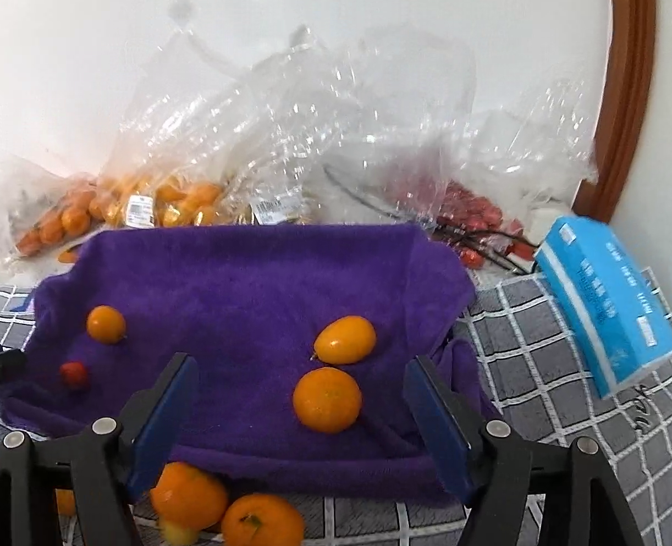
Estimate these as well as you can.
Prompt: Which is the more distant of the spot at (110, 111) and the spot at (556, 396)?
Response: spot at (110, 111)

Prompt: Which is the more distant of the spot at (251, 193) and the spot at (375, 509)?
Response: spot at (251, 193)

Prompt: Which is the more distant of the spot at (143, 369) and the spot at (147, 109)?
Response: spot at (147, 109)

Prompt: Taking depth into account, what's the distance between the spot at (143, 369) and the spot at (375, 509)? I need it in mm.
Response: 191

Prompt: Calculate the distance from the spot at (110, 111) to the spot at (308, 385). I need it in mm.
Response: 423

Prompt: How far is the spot at (308, 385) from me, looking through this camera? I need it in mm.
Response: 193

